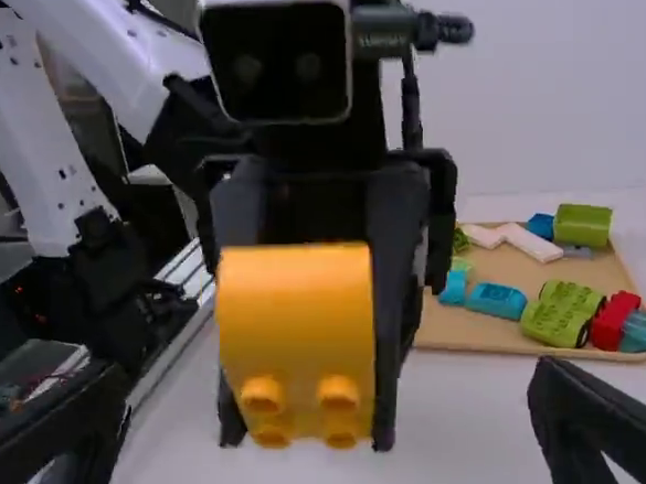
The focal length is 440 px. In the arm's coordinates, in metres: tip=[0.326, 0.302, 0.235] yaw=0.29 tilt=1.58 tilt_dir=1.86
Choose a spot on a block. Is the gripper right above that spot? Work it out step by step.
Block: pixel (296, 335)
Going straight down, the gripper lands at: (330, 383)
Offset right in the image ≈ -0.004 m
Offset up in the image ≈ -0.004 m
Image right, in the arm's axes = (cos(yaw), sin(yaw)) = (cos(0.29), sin(0.29)) = (0.958, 0.286)
Image up, in the arm's axes = (-sin(yaw), cos(yaw)) = (-0.286, 0.958)
Move = offset right * image right + offset up * image up = -0.004 * (0.958, 0.286) + (-0.004) * (-0.286, 0.958) = (-0.003, -0.005) m
Goal = tip + move = (0.326, 0.302) + (-0.003, -0.005) = (0.323, 0.297) m
Distance to move = sqrt((-0.003)^2 + (-0.005)^2) = 0.006 m
Lined up (within 0.02 m)? 0.006 < 0.02, so yes
